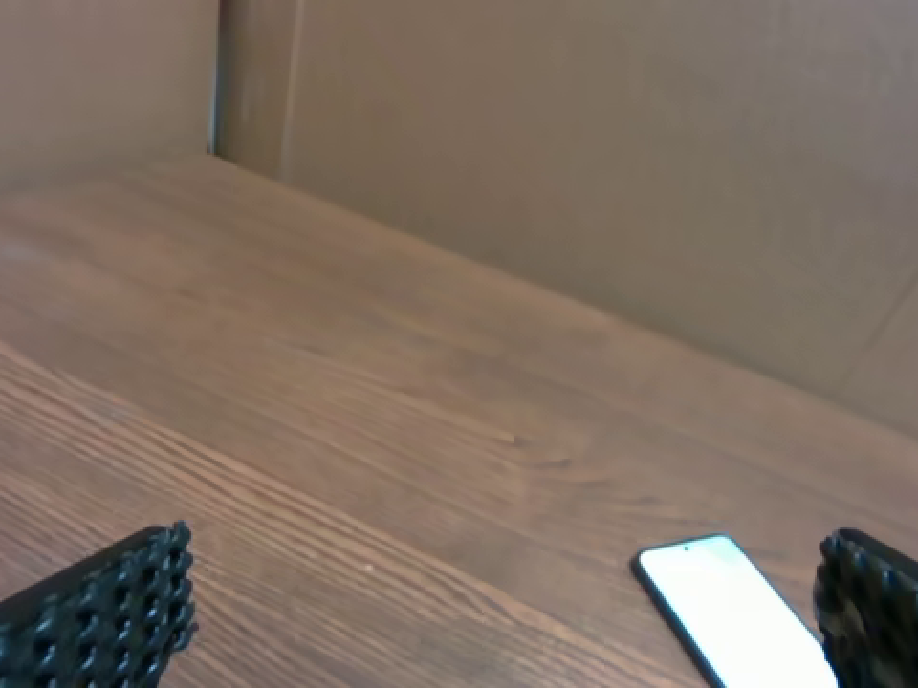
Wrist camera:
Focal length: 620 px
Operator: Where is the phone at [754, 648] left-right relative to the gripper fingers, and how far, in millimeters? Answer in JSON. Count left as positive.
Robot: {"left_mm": -134}
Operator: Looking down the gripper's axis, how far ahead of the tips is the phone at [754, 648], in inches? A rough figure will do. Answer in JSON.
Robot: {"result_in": 5}
